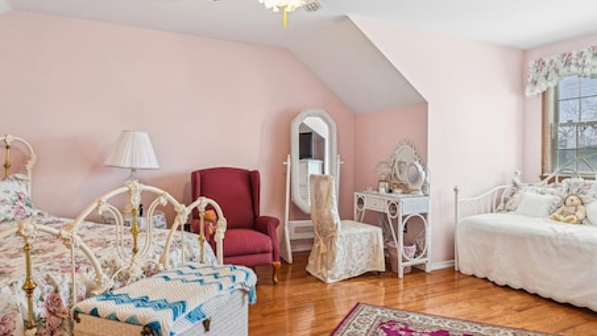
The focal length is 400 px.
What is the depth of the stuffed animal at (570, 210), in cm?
355.3
